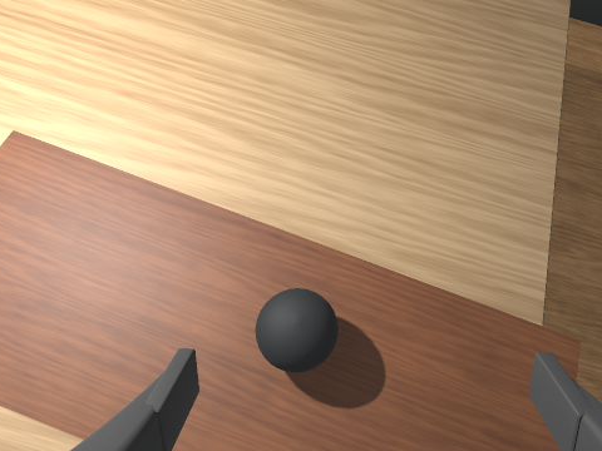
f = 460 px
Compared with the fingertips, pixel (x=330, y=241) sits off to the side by 22 mm left.
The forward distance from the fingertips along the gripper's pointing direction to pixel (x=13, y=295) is 224 mm.
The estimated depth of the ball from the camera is 340 mm.
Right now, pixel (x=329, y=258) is 286 mm from the gripper tips.
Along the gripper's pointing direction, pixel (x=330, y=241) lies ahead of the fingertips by 289 mm.
